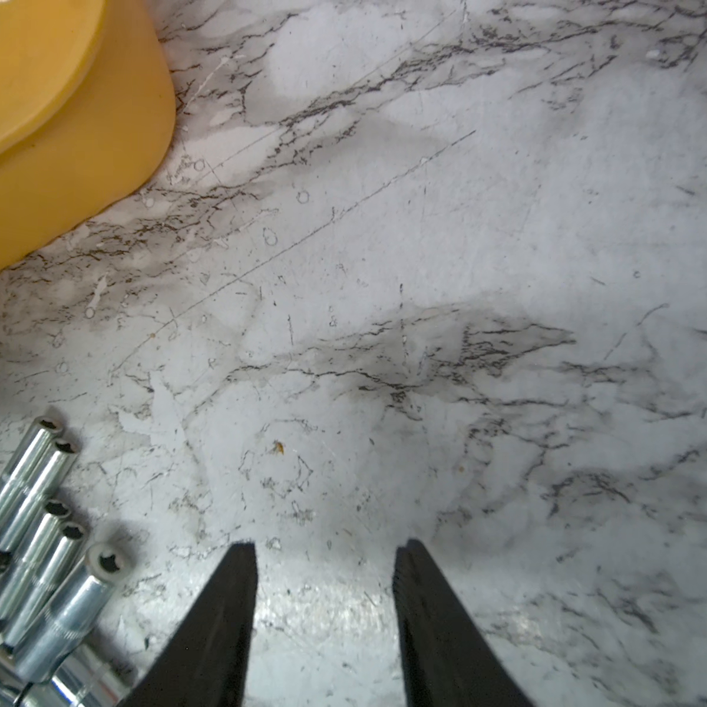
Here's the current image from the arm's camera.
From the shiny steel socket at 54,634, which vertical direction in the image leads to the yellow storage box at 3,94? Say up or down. Up.
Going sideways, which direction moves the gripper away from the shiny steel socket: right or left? Right.
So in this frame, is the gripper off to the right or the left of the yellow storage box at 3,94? Right.
